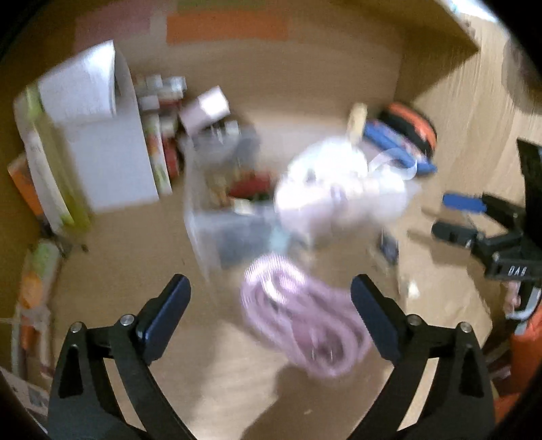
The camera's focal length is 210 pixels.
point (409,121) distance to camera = 33 cm
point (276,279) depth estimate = 17 cm
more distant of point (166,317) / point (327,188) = Point (327,188)
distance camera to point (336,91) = 37 cm
